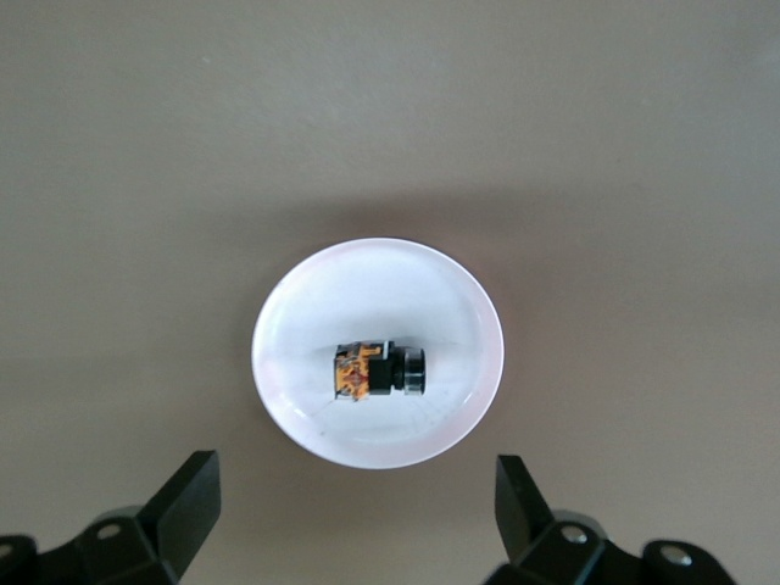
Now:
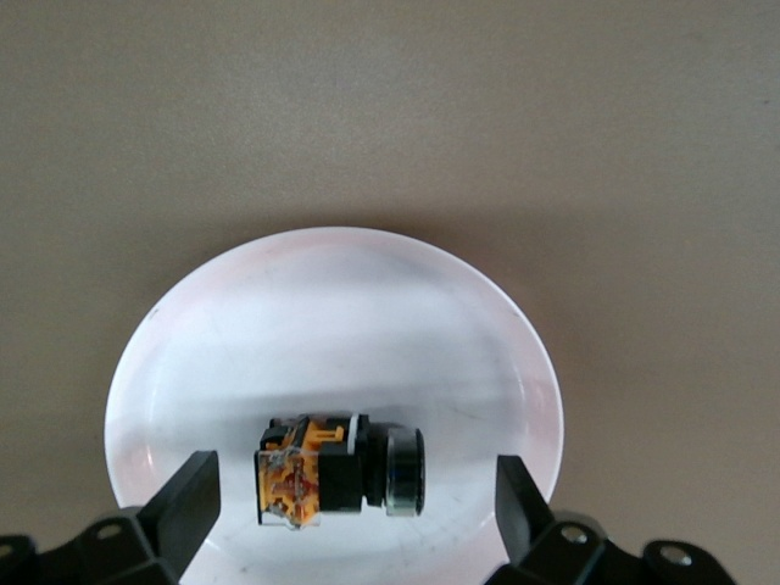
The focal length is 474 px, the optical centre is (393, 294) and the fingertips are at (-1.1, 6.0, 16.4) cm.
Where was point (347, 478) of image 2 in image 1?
[383, 373]
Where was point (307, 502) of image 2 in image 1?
[361, 387]
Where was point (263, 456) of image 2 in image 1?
[338, 360]
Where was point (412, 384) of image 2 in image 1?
[418, 323]
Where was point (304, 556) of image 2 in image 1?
[357, 425]
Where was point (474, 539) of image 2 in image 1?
[455, 417]
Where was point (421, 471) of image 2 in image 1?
[423, 370]
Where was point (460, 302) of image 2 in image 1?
[446, 279]
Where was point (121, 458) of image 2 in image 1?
[259, 365]
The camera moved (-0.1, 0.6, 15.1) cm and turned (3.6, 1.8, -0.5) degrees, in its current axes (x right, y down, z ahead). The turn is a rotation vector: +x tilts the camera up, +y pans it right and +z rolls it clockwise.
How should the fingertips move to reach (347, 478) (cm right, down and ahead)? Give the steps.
Match in image 1: (383, 373)
Lens distortion: small
With the camera's turn undone = (383, 373) rotated by (-3.6, -1.8, 0.5) degrees = (367, 404)
Disparity in y = 404 − 478 = -74 px
Pixels from centre = 404 − 294 = 110 px
Depth = (focal length × move down − pixels from centre × move ahead) / disparity = (474 × 0.6 − 110 × 15.1) / (-74) = (284.4 − 1661) / (-74) = -1376.6 / (-74) = 18.6 cm
Right of the camera = (x − centre x) × depth / focal length = (347 − 393) × 18.6 / 474 = -1.8 cm
Down from the camera = (y − centre y) × depth / focal length = (478 − 294) × 18.6 / 474 = 7.2 cm
Offset = (right, down, depth) − fingertips = (-1.8, 7.2, 18.6) − (-1.1, 6.0, 16.4) = (-0.7, 1.2, 2.2) cm
Between the fingers? no
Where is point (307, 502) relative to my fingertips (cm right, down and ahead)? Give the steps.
Match in image 1: (361, 387)
Lens distortion: small
With the camera's turn undone = (361, 387) rotated by (-3.6, -1.8, 0.5) degrees = (344, 418)
Disparity in y = 418 − 502 = -84 px
Pixels from centre = 418 − 294 = 124 px
Depth = (focal length × move down − pixels from centre × move ahead) / disparity = (474 × 0.6 − 124 × 15.1) / (-84) = (284.4 − 1872.4) / (-84) = -1588 / (-84) = 18.9 cm
Right of the camera = (x − centre x) × depth / focal length = (307 − 393) × 18.9 / 474 = -3.4 cm
Down from the camera = (y − centre y) × depth / focal length = (502 − 294) × 18.9 / 474 = 8.3 cm
Offset = (right, down, depth) − fingertips = (-3.4, 8.3, 18.9) − (-1.1, 6.0, 16.4) = (-2.3, 2.3, 2.5) cm
Between the fingers? no
